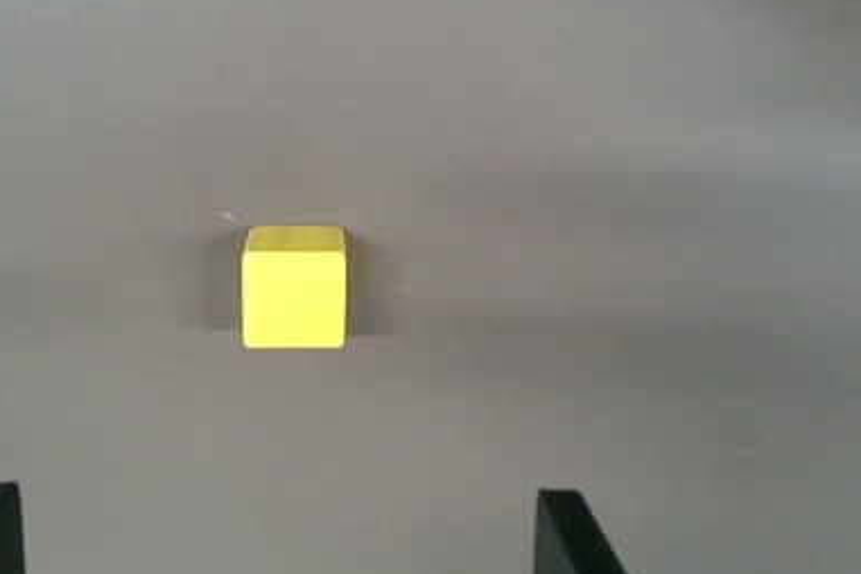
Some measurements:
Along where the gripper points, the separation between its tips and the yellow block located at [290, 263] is 25.7 centimeters.
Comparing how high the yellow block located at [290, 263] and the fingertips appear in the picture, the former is higher.
